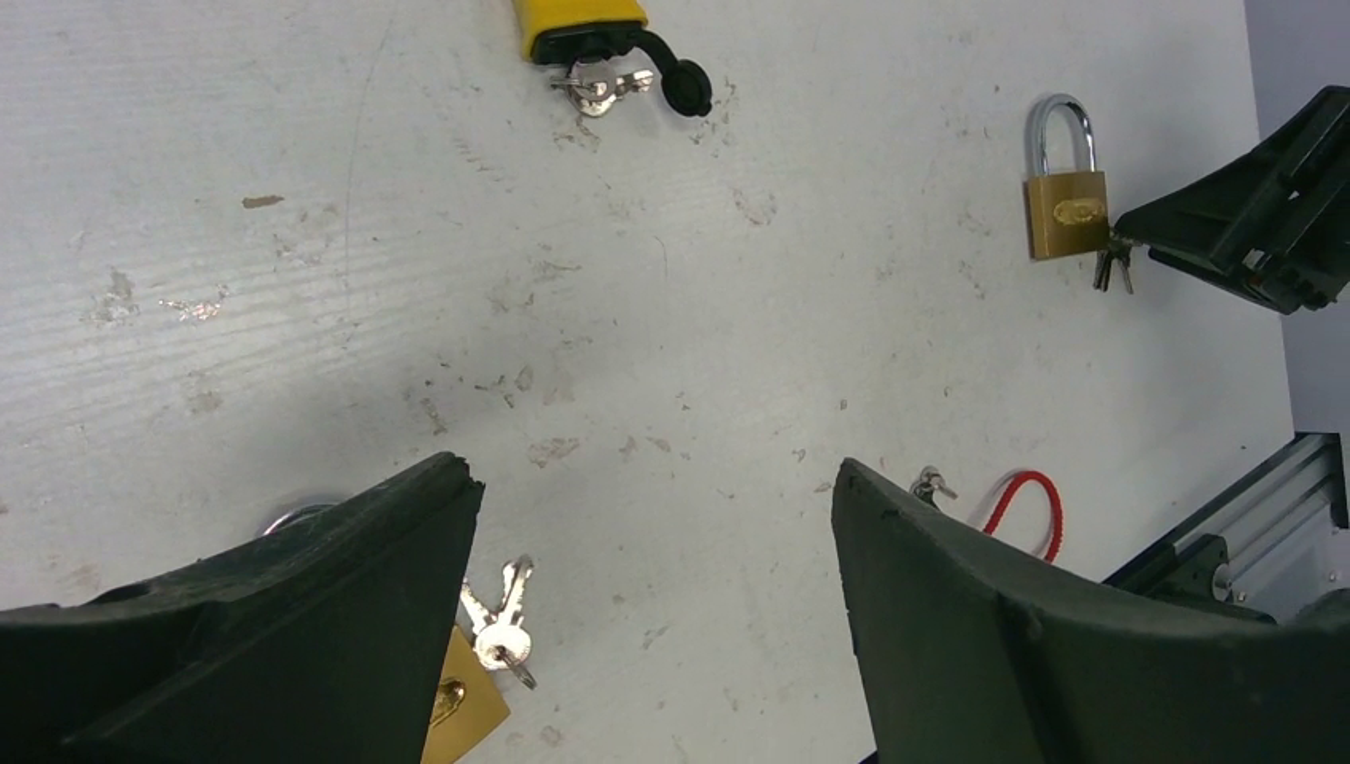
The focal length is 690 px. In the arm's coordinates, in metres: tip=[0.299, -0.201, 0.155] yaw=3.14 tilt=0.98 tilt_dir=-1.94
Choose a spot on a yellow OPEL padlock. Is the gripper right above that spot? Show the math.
Yellow OPEL padlock: at (578, 32)
Going straight down, the gripper lands at: (489, 432)
Offset right in the picture ~ 0.026 m
Offset up in the picture ~ 0.155 m
Picture right, in the arm's axes = (cos(yaw), sin(yaw)) = (cos(3.14), sin(3.14)) = (-1.000, 0.002)
Picture up, in the arm's axes = (-sin(yaw), cos(yaw)) = (-0.002, -1.000)
Move = offset right * picture right + offset up * picture up = 0.026 * (-1.000, 0.002) + 0.155 * (-0.002, -1.000) = (-0.026, -0.155) m
New position = tip + move = (0.299, -0.201) + (-0.026, -0.155) = (0.273, -0.356) m
Length of the move = sqrt((-0.026)**2 + (-0.155)**2) = 0.157 m
Lined up (within 0.02 m)? 0.157 >= 0.02, so no
